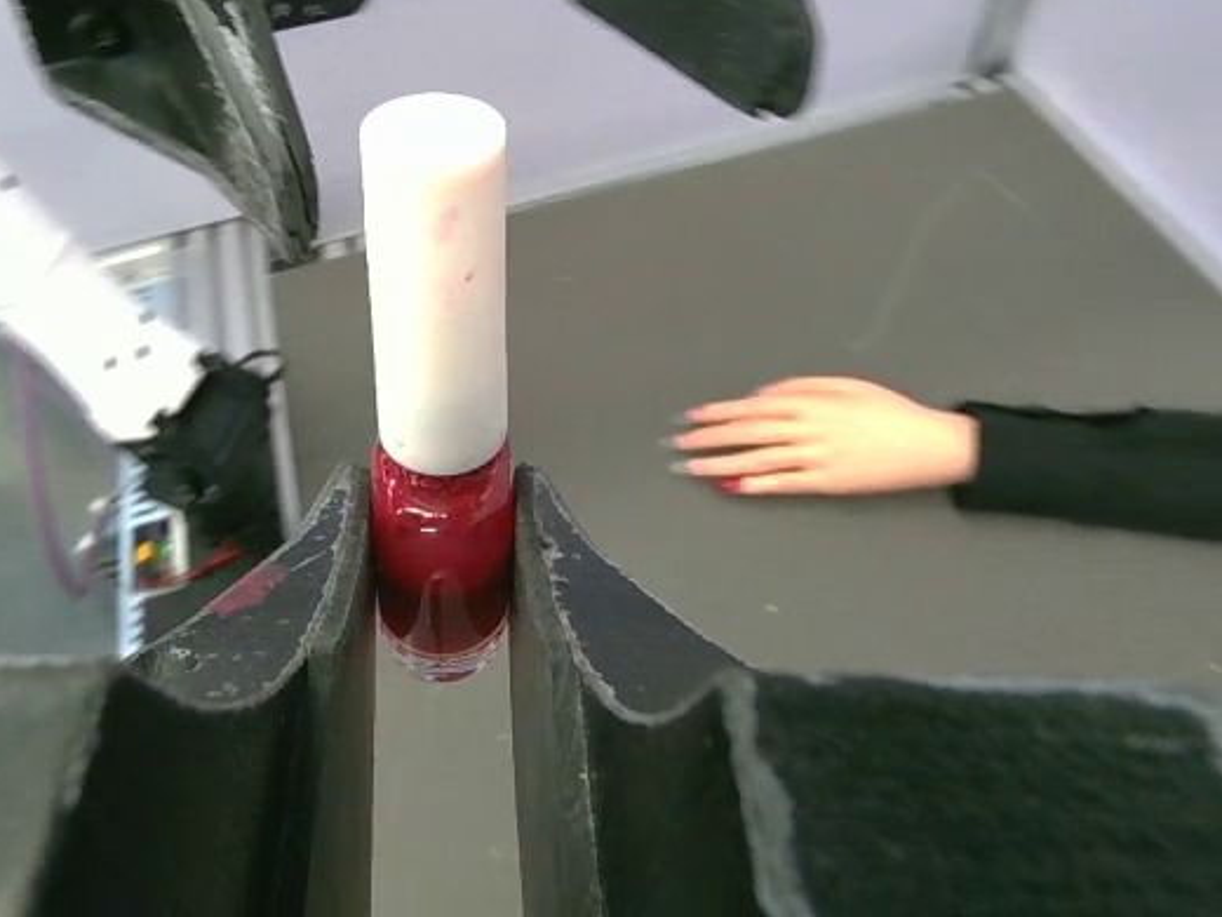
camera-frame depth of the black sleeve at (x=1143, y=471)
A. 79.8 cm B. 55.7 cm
B.
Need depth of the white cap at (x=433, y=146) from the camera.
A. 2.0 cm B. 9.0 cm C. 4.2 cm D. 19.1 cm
B.
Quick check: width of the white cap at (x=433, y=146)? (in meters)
0.015 m
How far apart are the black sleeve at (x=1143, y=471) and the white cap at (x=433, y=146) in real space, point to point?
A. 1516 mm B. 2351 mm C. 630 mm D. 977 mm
C.
